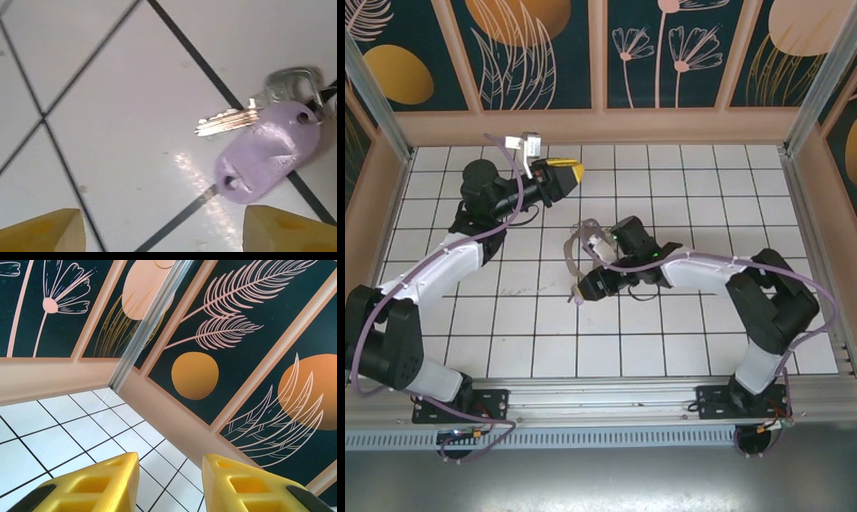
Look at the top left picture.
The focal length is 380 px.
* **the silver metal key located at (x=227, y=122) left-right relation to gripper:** right
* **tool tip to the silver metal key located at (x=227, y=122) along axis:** 0.07 metres
